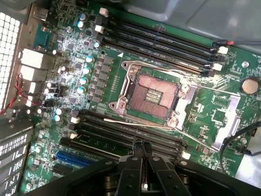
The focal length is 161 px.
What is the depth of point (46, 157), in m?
0.23
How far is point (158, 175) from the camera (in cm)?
8.6
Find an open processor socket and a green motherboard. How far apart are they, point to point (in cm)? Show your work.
Open processor socket: pixel (153, 96), depth ~ 21.0 cm
Green motherboard: pixel (212, 118), depth ~ 21.1 cm
Difference across the image ~ 8.4 cm
Depth difference = 21.1 - 21.0 = 0.1 cm
Straight-line distance = sqrt(difference across the image**2 + depth difference**2) = sqrt(8.4**2 + 0.1**2) = 8.4 cm
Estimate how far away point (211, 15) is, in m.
0.15
